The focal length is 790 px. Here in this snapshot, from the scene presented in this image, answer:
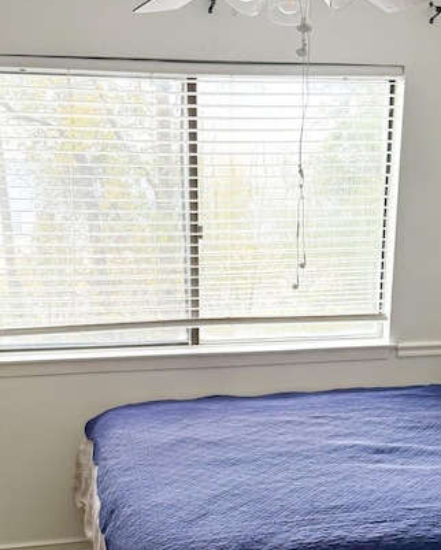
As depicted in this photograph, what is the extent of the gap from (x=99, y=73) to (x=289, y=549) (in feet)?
6.54

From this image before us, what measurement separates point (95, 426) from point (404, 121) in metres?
1.81

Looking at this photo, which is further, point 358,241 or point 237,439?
point 358,241

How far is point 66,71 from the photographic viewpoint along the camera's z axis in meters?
3.10

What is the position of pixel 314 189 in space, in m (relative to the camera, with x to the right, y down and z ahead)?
(0.40, -0.36, 3.38)

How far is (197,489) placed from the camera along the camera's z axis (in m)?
2.27

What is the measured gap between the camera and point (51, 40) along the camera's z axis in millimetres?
3073

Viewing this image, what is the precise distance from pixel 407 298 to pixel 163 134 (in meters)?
1.28

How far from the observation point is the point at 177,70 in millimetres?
3194

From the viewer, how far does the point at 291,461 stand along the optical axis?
252 centimetres

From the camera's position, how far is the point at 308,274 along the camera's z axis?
11.2 feet

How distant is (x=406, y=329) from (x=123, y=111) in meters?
1.54

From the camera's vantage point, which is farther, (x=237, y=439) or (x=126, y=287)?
(x=126, y=287)

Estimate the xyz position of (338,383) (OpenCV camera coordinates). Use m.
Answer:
(0.53, 0.49, 3.49)

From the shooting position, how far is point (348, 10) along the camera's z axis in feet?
10.9

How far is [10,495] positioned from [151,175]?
1427mm

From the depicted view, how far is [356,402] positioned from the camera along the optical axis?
10.4 ft

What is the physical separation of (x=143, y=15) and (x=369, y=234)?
129cm

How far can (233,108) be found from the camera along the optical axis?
3.28 m

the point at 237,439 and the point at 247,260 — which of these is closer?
the point at 237,439

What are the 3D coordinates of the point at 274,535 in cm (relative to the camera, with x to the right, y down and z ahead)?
(14, 67, 199)
